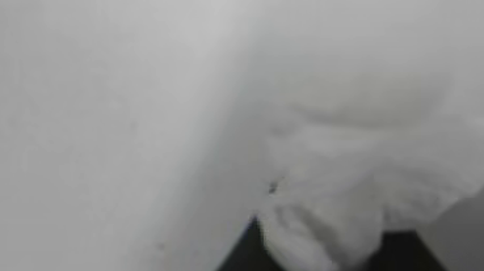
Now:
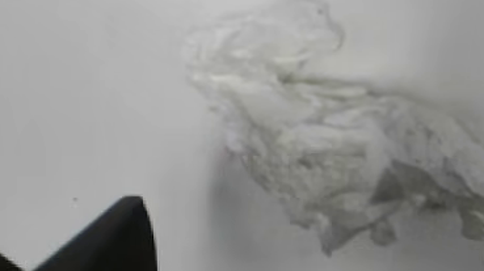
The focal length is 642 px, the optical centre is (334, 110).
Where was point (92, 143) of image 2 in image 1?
out of view
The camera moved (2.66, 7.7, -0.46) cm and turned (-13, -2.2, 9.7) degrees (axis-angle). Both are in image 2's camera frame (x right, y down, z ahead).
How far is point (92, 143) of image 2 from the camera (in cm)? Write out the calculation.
In image 1: out of view, so can't triangulate
Estimated depth ~ 17.0 cm
